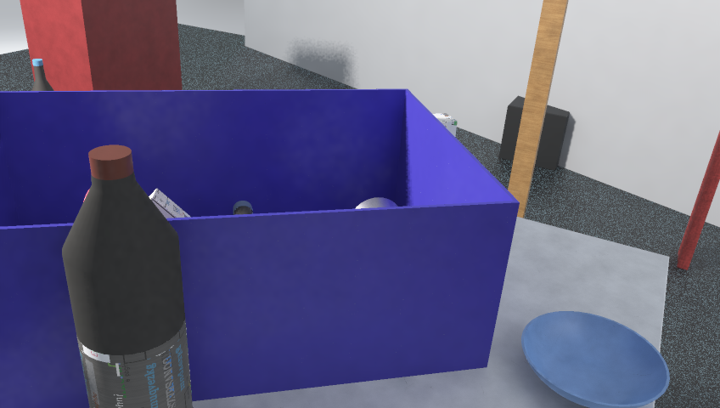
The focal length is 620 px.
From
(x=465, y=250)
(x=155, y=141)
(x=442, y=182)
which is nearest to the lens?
(x=465, y=250)

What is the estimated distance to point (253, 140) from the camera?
962 millimetres

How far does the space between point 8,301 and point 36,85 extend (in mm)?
1722

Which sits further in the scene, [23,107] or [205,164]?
[205,164]

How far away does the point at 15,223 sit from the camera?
921 mm

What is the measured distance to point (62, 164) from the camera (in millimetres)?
913

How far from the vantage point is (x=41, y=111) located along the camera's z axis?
0.872 meters

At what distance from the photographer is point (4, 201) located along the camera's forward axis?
0.878 metres

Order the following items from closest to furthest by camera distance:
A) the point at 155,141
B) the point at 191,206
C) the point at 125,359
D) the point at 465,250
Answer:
the point at 125,359 → the point at 465,250 → the point at 155,141 → the point at 191,206

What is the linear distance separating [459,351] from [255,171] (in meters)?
0.448

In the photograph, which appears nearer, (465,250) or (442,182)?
(465,250)

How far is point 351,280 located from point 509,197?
187 mm

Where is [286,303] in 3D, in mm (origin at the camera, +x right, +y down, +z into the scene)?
(-75, 101, 631)

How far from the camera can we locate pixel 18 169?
902mm

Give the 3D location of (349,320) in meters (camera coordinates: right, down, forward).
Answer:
(-0.011, 0.123, 0.660)

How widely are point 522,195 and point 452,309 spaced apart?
1.544m

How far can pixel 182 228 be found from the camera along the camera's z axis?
56.8 centimetres

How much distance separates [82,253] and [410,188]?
59.5 centimetres

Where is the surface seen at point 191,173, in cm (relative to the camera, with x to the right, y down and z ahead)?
(-26.2, -4.7, 96.4)

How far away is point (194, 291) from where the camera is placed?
1.973ft

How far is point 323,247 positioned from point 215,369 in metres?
0.178

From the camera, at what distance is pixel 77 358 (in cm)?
60.6
